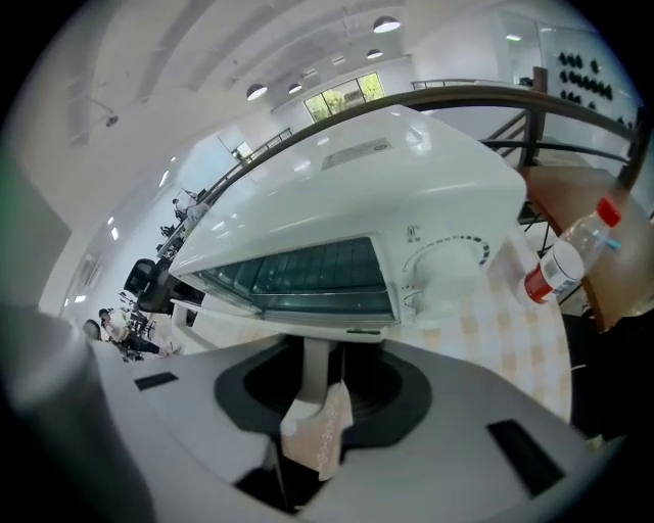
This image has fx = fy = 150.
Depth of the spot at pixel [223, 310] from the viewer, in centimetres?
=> 50
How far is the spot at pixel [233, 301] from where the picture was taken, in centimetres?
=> 30
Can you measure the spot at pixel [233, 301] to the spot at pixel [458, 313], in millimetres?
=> 443
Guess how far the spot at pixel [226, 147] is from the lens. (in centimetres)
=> 405
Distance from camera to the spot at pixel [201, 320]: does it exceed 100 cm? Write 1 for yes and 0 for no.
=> 0
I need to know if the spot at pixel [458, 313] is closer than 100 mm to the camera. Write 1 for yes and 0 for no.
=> 0
